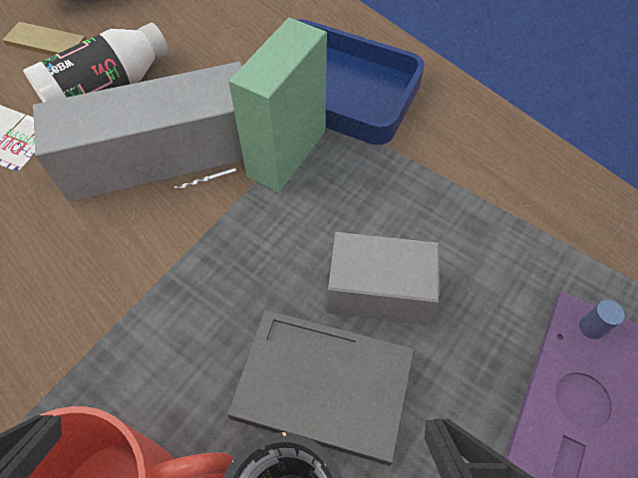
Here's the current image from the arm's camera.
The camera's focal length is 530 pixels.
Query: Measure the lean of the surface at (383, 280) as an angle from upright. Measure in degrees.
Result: 90
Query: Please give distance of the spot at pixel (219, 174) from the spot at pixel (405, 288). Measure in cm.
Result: 18.7
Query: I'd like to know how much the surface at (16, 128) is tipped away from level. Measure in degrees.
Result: 0
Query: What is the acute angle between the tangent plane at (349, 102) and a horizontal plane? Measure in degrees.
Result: 0
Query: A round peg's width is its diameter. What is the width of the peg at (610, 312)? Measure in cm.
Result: 1.7
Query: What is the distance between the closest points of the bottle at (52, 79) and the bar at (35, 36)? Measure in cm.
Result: 3.6
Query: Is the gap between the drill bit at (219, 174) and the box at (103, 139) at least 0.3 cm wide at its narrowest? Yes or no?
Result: Yes
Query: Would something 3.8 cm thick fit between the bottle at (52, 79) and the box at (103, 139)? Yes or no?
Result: No
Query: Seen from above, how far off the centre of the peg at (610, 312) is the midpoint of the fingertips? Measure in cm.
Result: 23.0
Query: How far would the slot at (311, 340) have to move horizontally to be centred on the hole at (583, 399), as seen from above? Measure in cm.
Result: 17.8
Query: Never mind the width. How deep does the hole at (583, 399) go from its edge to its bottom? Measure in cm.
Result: 0.3
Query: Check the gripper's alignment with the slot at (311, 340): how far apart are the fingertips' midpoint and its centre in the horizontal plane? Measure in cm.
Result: 9.8
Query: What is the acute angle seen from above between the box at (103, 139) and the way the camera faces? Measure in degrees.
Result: 73
